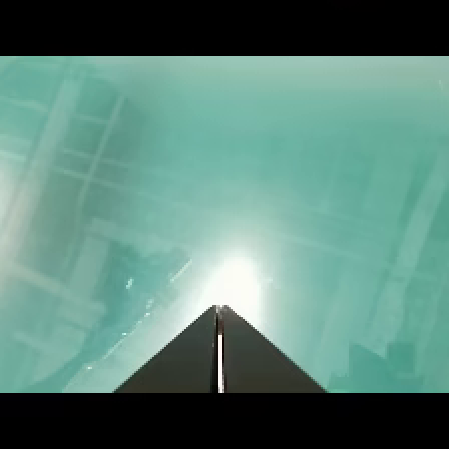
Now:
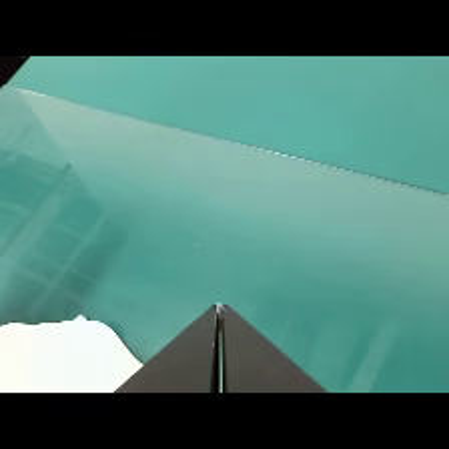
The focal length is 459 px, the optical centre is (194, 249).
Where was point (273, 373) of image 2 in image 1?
on the gripper
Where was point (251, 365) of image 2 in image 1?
on the gripper
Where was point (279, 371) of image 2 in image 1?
on the gripper
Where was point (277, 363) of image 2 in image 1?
on the gripper
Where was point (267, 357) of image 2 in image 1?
on the gripper
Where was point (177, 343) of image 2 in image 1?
on the gripper
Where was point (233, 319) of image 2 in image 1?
on the gripper
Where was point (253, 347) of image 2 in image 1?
on the gripper
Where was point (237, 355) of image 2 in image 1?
on the gripper
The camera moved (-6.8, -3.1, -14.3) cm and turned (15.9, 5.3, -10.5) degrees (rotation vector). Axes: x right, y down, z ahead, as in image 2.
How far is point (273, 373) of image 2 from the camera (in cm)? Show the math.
Match in image 1: it moves with the camera, so can't triangulate
Estimated depth ≈ 11.2 cm
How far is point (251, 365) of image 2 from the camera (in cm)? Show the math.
Match in image 1: it moves with the camera, so can't triangulate
Estimated depth ≈ 11.7 cm
